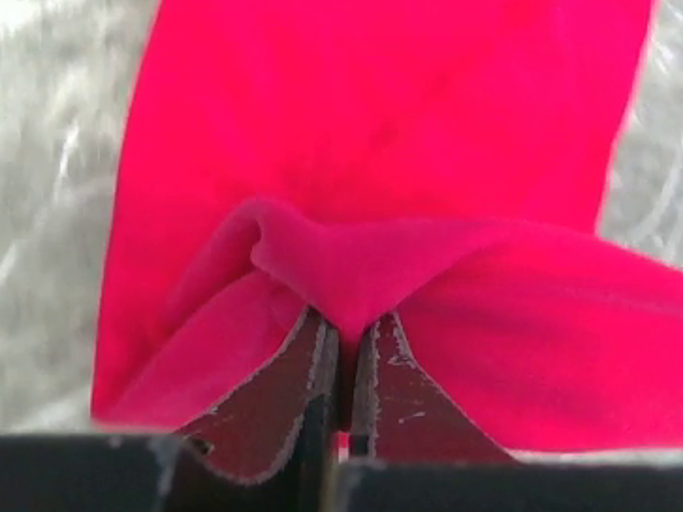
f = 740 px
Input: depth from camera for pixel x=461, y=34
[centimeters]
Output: 32.3 centimeters
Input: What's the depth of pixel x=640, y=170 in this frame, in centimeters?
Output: 38.8 centimeters
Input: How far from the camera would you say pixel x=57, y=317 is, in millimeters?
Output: 276 millimeters
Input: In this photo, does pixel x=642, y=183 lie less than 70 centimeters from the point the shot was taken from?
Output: yes
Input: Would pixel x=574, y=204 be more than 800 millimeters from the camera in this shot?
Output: no
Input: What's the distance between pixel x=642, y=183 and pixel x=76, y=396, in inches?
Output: 11.8 inches
